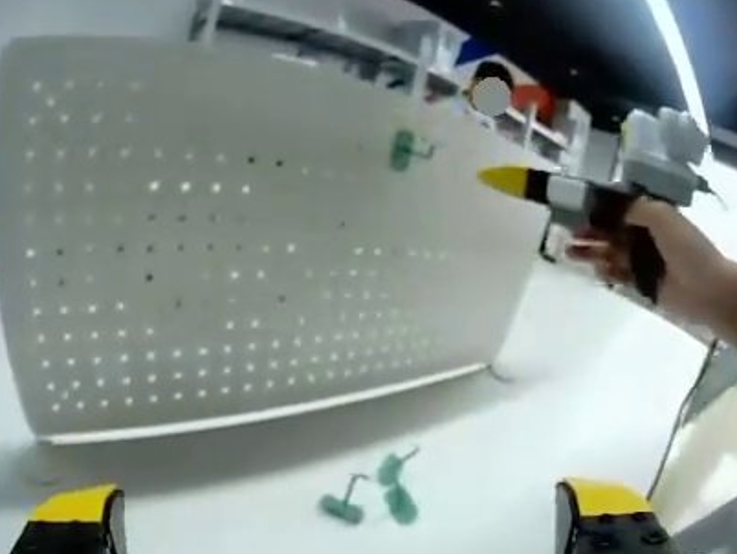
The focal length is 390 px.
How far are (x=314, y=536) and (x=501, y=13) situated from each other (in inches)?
150.26

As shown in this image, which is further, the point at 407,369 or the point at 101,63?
the point at 407,369

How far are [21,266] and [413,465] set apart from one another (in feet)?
1.438

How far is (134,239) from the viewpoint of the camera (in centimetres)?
26.9

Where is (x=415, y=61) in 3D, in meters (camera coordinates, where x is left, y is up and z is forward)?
(-0.370, 1.595, 2.565)

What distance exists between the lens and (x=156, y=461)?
0.311 meters

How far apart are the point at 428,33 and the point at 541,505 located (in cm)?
319.9

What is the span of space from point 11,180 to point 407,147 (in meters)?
0.363

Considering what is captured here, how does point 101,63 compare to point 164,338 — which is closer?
point 101,63

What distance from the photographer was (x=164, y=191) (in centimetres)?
26.9

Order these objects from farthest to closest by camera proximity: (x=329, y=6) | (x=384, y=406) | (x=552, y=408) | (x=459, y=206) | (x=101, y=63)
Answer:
1. (x=329, y=6)
2. (x=552, y=408)
3. (x=384, y=406)
4. (x=459, y=206)
5. (x=101, y=63)

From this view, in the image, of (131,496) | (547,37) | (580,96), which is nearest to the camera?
(131,496)

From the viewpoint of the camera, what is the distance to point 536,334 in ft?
2.941

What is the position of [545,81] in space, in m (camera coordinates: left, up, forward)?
(-2.145, 2.356, 3.916)

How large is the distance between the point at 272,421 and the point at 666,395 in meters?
0.932

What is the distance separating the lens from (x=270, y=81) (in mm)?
283

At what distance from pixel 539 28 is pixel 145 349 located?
3.937m

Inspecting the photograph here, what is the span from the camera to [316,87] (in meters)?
0.307

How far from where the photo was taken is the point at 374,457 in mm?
404

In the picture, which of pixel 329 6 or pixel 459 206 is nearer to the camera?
pixel 459 206

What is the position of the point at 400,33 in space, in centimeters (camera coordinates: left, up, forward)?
(-31.1, 207.1, 285.7)

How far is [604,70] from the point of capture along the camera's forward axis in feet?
10.386

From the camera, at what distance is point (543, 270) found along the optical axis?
5.520 feet
